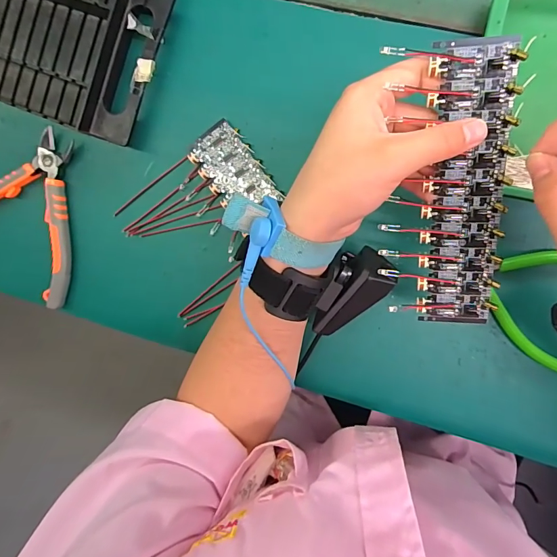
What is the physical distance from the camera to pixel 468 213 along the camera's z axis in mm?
216

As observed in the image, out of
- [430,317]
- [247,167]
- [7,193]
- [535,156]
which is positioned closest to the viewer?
[535,156]

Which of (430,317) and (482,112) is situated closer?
(482,112)

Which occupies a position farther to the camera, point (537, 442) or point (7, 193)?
point (7, 193)

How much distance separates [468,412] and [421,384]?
4.2 centimetres

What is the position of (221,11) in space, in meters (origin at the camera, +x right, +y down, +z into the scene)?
(-0.046, -0.220, 0.293)

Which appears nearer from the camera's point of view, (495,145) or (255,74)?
(495,145)

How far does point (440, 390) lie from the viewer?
0.32 meters

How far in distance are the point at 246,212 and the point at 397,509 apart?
17.8 cm

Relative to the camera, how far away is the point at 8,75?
32.8cm

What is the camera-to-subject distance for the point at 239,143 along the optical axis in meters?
0.30

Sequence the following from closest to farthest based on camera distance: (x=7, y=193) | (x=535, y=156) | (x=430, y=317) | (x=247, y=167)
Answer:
(x=535, y=156) → (x=430, y=317) → (x=247, y=167) → (x=7, y=193)

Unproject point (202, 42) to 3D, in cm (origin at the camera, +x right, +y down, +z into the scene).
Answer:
(-6.2, -19.5, 30.0)

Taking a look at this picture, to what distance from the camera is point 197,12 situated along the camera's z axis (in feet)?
0.96

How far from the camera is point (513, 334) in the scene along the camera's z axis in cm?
29.7

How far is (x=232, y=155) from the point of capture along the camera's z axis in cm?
30.5

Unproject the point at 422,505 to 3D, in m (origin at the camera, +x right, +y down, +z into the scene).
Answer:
(0.087, 0.133, 0.246)

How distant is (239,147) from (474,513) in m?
0.29

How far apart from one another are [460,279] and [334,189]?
0.346ft

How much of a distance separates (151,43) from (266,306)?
0.23 meters

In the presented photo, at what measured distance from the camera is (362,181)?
182mm

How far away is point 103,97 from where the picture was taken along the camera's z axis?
30.9cm

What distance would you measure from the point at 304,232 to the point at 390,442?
154 millimetres
